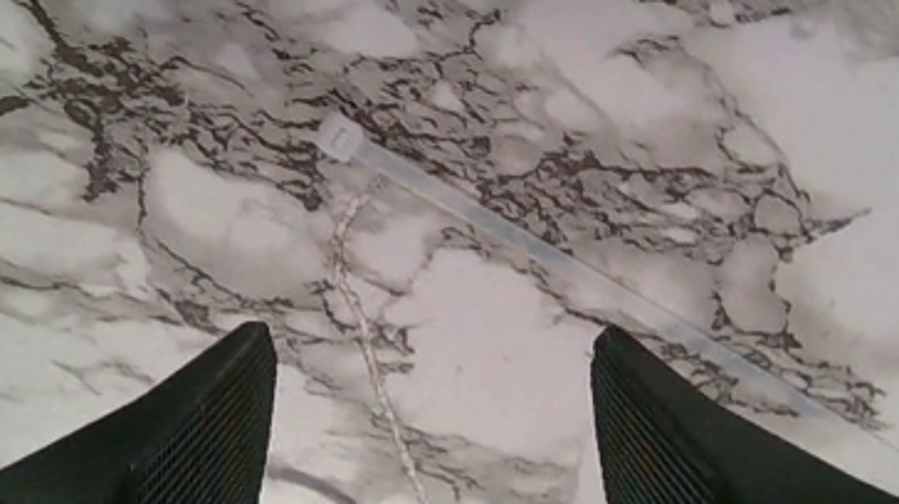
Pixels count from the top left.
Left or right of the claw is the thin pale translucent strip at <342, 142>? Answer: left
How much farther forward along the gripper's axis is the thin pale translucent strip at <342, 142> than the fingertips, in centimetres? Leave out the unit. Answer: 5.3
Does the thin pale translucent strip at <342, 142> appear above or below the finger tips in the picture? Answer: above
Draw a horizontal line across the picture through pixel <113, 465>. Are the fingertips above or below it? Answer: above
